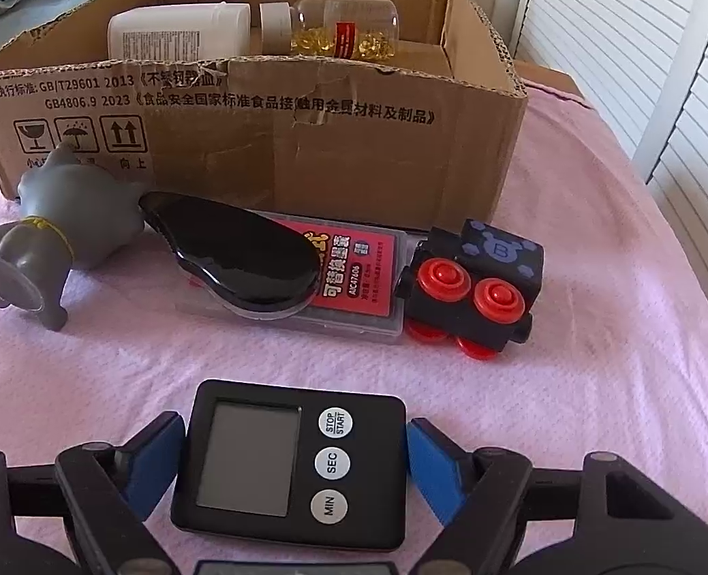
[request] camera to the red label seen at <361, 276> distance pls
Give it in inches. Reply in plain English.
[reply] From the viewpoint of this photo, the red label seen at <361, 276> is 7.9 in away.
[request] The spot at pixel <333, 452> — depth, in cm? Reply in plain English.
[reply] In camera coordinates, the spot at pixel <333, 452> has a depth of 13.0 cm.
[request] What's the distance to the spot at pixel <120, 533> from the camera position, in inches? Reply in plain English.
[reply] The spot at pixel <120, 533> appears at a camera distance of 2.4 in.
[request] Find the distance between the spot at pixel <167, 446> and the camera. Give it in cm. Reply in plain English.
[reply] The z-distance from the camera to the spot at pixel <167, 446> is 11.7 cm.
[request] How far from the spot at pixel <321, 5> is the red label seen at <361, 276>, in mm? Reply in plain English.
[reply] In the real scene, the red label seen at <361, 276> and the spot at pixel <321, 5> are separated by 213 mm, point to point.
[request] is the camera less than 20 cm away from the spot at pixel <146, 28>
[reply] No
